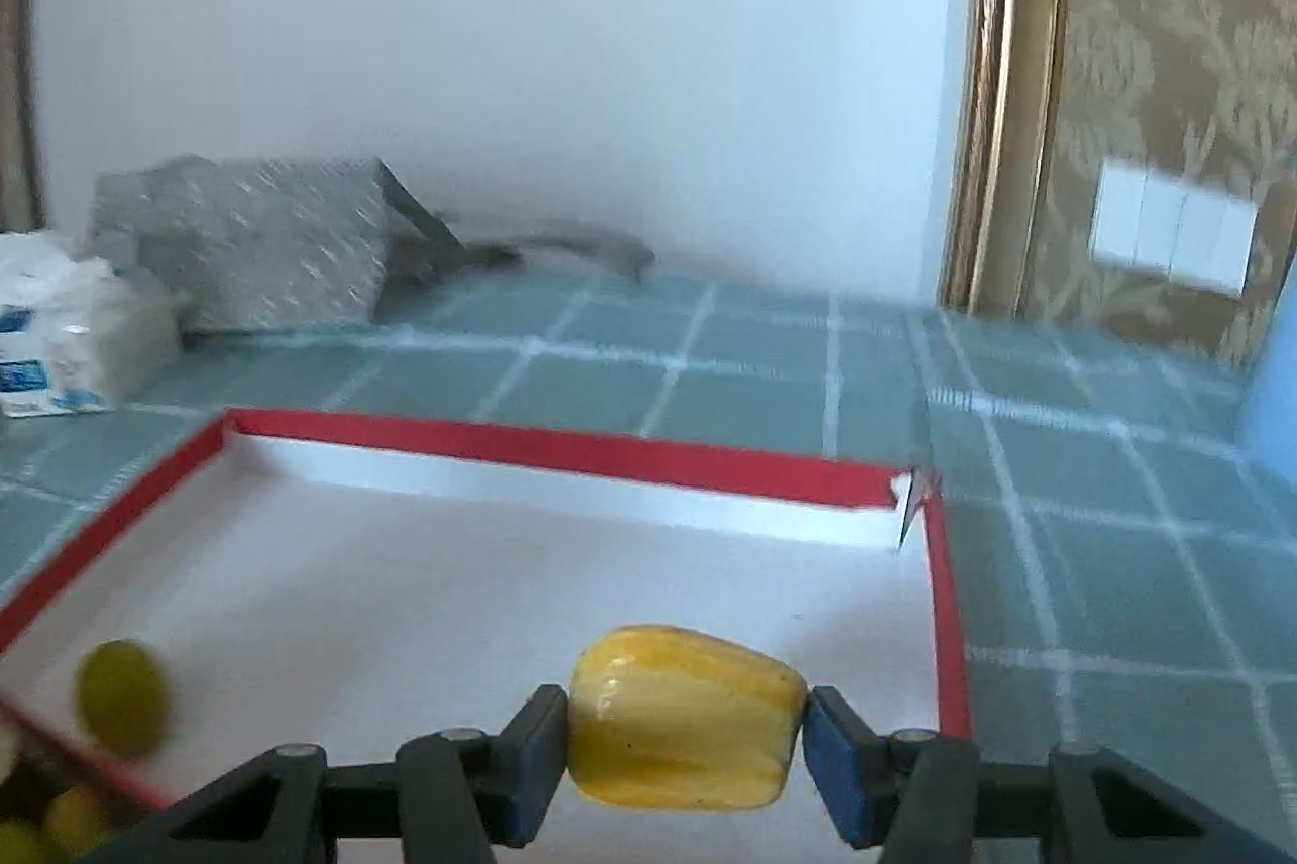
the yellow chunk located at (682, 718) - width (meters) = 0.039
